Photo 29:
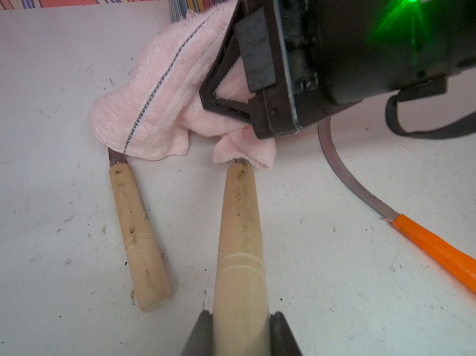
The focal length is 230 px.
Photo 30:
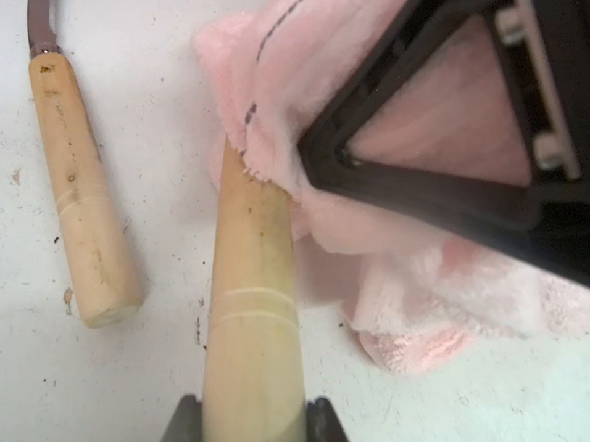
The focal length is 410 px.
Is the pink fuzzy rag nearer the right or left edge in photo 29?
Left.
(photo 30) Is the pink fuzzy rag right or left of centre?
Right.
